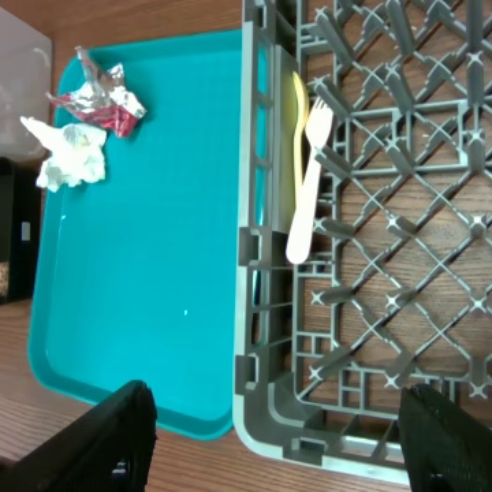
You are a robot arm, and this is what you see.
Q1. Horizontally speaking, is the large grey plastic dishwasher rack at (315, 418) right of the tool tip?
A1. Yes

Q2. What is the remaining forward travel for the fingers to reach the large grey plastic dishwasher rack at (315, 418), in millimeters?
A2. 202 mm

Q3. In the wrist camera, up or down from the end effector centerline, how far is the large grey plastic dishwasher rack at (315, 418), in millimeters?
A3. 213 mm down

